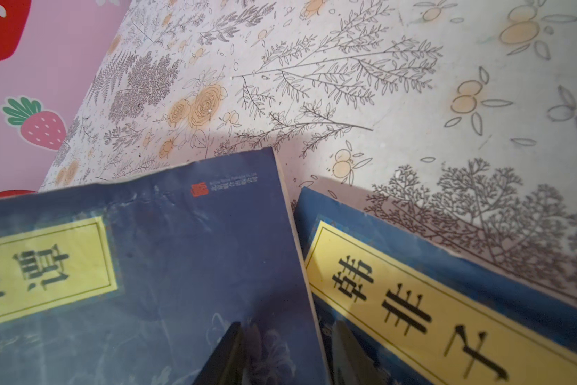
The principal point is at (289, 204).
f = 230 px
Measured from the camera, what are the coordinates of the yellow label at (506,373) along x right, y down, z forward? Please use inches.
(2.5, 1.8, 2.7)
Please report the offset of the book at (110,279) from the fingertips as a signed x, y, z triple in inches along the camera axes x right, y down, z forward.
(-2.6, -0.9, -0.2)
